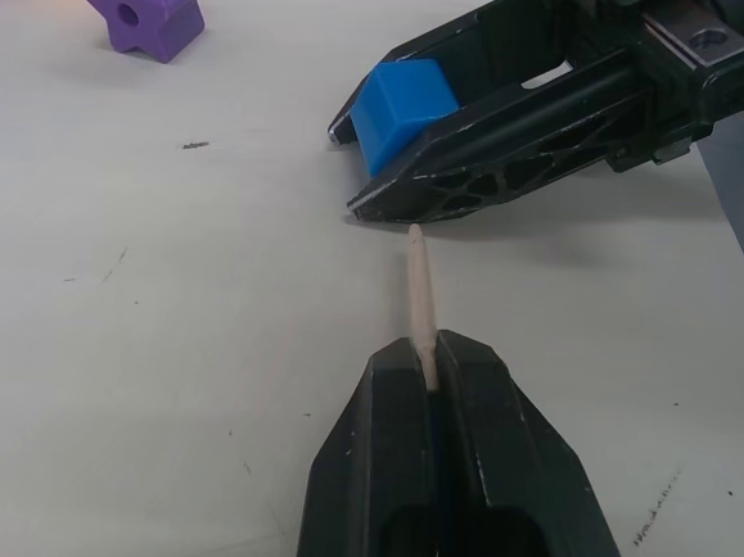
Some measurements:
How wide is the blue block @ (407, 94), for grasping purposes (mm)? ~28 mm
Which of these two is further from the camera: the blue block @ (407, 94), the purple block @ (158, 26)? the purple block
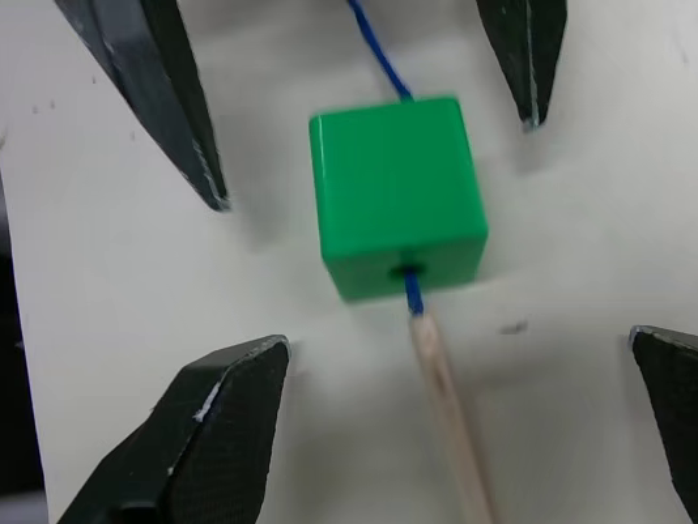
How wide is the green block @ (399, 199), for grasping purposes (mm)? ~28 mm
